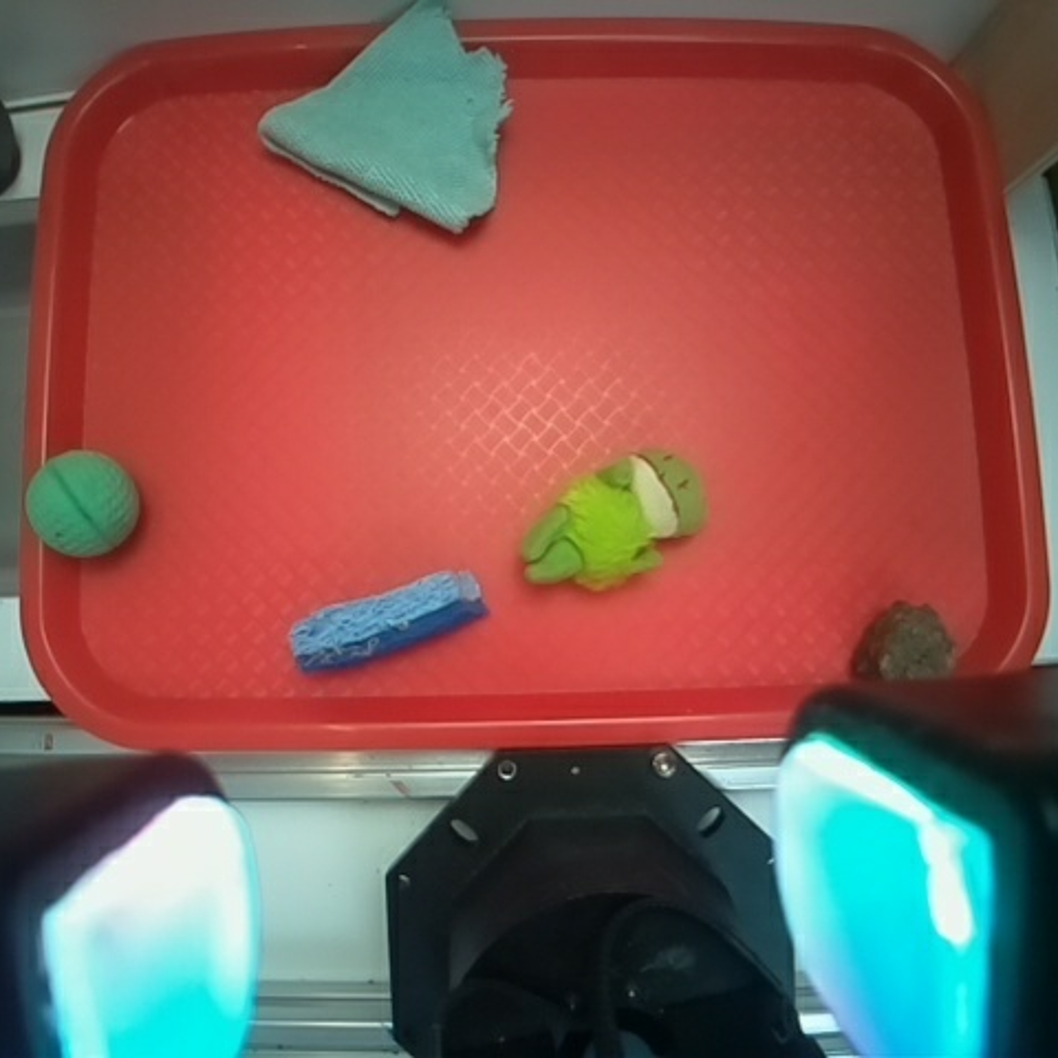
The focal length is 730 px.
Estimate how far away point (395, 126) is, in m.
0.307
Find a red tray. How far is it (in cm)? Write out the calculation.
Position in the image: (516, 265)
Endpoints: (28, 393), (1026, 375)
Size in pixels = √((1026 - 28)² + (393 - 375)²) = 998 px
Real size ≈ 42.2 cm
Depth = focal length × real size / size in pixels = 730 × 42.2 / 998 = 30.9 cm
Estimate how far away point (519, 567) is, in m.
0.303
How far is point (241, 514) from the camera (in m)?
0.306
